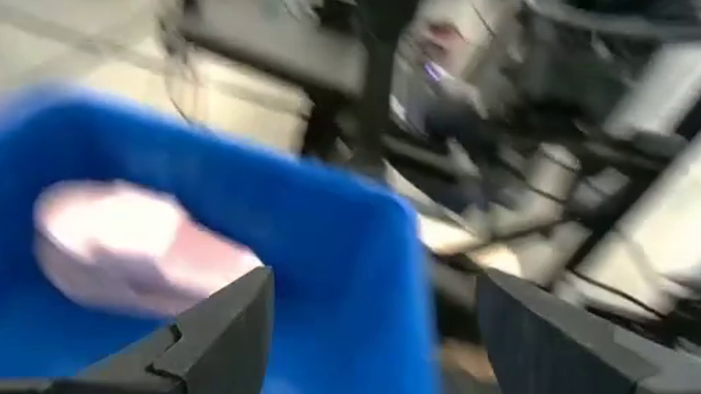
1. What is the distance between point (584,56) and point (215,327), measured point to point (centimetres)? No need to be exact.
36 cm
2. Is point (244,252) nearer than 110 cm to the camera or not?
yes
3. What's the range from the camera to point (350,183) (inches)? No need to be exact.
20 in
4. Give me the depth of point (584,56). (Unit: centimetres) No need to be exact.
35 cm
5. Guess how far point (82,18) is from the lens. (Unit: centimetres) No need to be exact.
295 cm
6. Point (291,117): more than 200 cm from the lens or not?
yes
